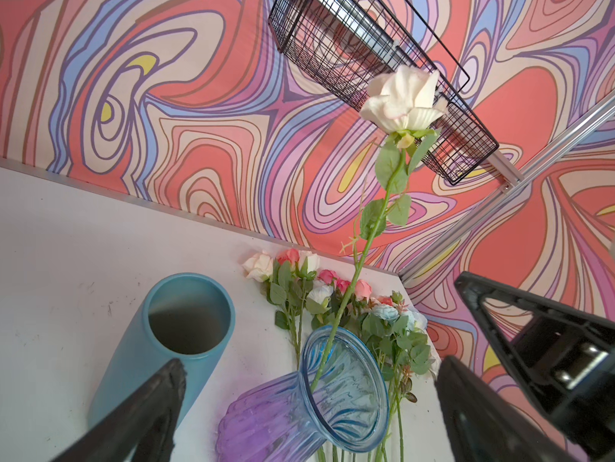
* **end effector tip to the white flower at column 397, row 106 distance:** 218 mm.
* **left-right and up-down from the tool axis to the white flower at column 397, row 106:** 82 mm right, 74 mm up.
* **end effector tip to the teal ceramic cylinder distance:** 188 mm.
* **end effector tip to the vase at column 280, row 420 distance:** 215 mm.
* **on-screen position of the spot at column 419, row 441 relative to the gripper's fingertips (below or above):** Below.
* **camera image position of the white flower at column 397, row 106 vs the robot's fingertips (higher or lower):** Higher.
